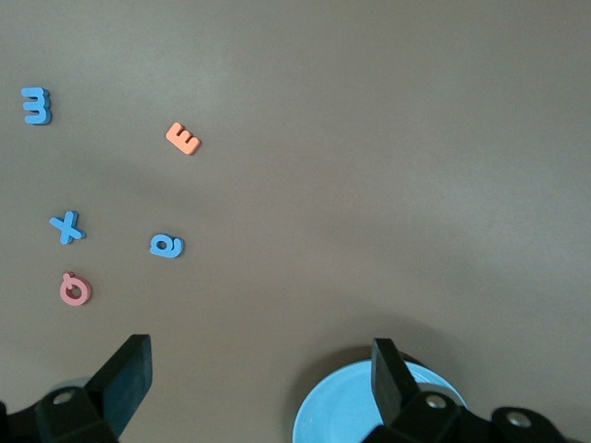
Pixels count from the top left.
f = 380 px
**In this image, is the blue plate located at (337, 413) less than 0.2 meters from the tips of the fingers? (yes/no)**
No

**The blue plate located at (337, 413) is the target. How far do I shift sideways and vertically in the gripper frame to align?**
Right by 0.069 meters, down by 0.189 meters

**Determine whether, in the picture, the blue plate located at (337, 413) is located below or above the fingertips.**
Below

